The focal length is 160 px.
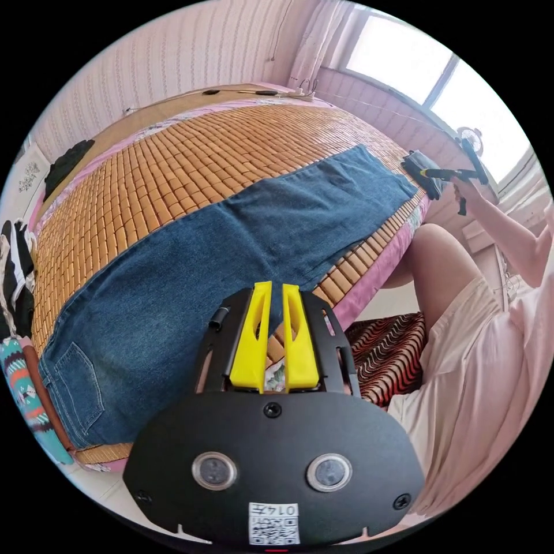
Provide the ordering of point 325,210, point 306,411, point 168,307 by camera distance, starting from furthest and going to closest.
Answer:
point 325,210, point 168,307, point 306,411

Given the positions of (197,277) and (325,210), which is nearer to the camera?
(197,277)

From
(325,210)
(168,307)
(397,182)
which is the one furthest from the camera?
(397,182)

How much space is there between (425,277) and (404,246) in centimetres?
10.6

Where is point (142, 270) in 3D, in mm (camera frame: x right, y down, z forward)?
(-220, -20, 206)

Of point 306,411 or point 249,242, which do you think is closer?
point 306,411

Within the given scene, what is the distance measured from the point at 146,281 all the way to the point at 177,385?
16.0cm

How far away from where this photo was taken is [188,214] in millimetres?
258

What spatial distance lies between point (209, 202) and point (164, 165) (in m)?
0.233

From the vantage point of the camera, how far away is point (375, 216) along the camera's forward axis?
343 millimetres

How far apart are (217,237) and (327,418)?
267 mm

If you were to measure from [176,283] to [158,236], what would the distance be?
0.101m

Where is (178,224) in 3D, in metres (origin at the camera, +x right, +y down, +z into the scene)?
(-0.181, -0.104, 0.247)

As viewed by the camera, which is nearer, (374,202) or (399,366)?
(399,366)

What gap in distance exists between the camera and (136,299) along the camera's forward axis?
0.189 m

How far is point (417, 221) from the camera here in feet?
1.370

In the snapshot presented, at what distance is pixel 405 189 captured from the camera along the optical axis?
448 millimetres

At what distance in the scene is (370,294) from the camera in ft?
1.036

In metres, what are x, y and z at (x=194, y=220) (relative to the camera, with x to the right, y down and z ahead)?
(-0.153, -0.112, 0.255)

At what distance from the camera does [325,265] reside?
0.271 m

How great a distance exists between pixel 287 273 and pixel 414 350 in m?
0.330

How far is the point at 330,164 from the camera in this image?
1.215ft

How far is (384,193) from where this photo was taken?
394 mm
